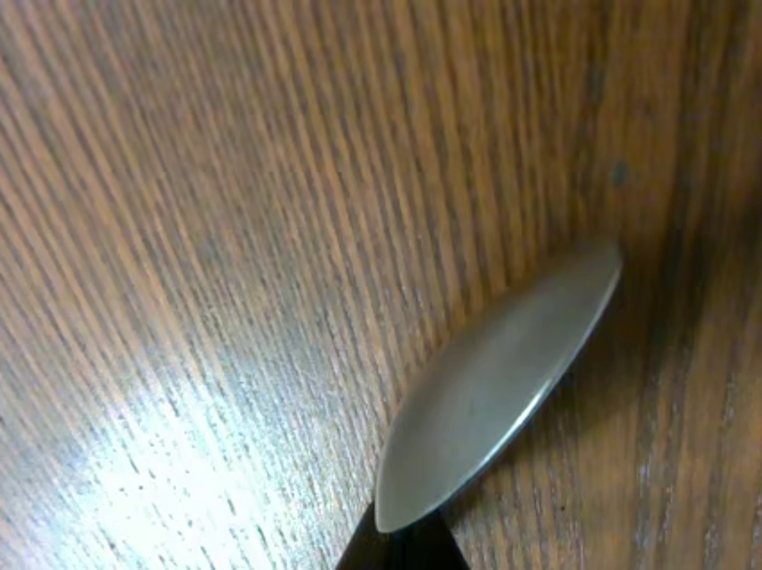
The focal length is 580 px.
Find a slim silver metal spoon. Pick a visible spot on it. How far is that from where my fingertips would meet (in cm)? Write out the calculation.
Where the fingertips would meet: at (402, 529), depth ≈ 9.5 cm
Slim silver metal spoon: at (488, 379), depth ≈ 7.4 cm
Ahead = object depth − fingertip depth = 7.4 − 9.5 = -2.1 cm
Right of the fingertips ≈ 1.1 cm
Down from the fingertips ≈ -2.7 cm
Distance = √(ahead² + right² + down²) = √((-2.1)² + 1.1² + (-2.7)²) = 3.6 cm
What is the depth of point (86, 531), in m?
0.101
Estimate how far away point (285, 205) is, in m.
0.070
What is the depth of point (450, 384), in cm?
7.7
